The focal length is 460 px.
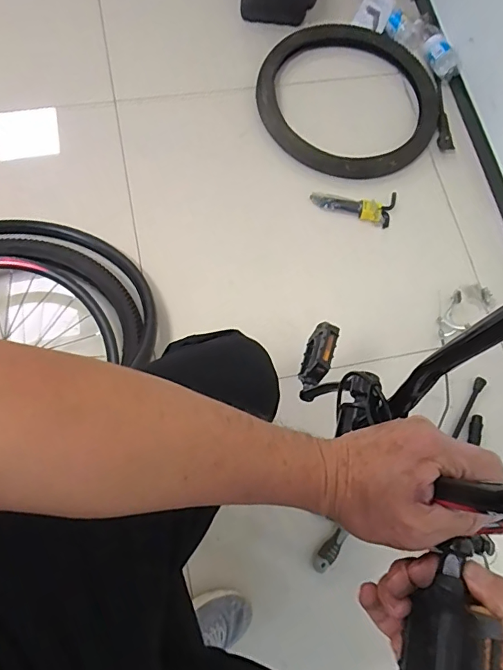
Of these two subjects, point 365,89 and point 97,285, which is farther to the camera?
point 365,89

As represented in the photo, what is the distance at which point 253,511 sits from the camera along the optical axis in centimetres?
94.4

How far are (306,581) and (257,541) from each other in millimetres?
119

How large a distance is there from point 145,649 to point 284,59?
50.84 inches

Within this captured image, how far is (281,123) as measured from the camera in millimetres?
1141

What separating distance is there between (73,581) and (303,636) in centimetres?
55.8

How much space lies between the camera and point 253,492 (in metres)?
0.29

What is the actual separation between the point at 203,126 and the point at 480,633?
1.21 meters

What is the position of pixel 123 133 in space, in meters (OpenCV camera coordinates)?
(-0.337, -0.529, 1.198)

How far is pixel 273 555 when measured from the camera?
2.992 ft

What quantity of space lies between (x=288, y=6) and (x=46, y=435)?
4.366ft

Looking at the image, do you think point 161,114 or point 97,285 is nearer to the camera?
point 97,285

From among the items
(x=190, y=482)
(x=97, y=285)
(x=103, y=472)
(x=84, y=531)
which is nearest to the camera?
(x=103, y=472)

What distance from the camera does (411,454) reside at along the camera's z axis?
29.1 cm

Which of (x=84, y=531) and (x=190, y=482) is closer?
(x=190, y=482)

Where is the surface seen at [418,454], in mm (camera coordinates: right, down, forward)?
(106, 75, 289)

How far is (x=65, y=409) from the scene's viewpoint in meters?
0.23

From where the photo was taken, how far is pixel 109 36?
1.55 m

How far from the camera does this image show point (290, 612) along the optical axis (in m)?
0.86

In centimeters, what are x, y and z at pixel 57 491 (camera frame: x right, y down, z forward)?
(-10.1, 8.2, 23.9)

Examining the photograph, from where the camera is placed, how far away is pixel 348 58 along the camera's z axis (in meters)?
1.17

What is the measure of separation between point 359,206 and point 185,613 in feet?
3.08

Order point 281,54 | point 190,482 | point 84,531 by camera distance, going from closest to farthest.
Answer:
1. point 190,482
2. point 84,531
3. point 281,54
